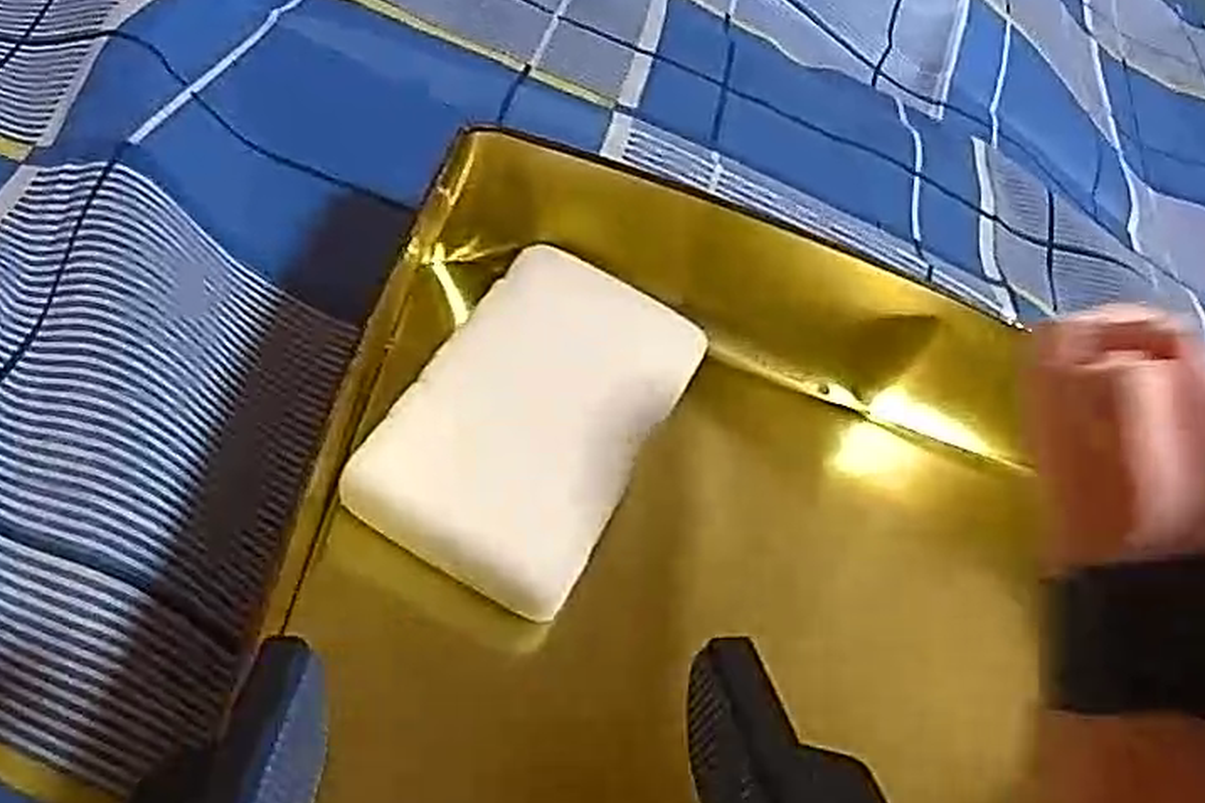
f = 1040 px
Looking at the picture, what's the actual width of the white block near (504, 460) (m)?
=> 0.056m
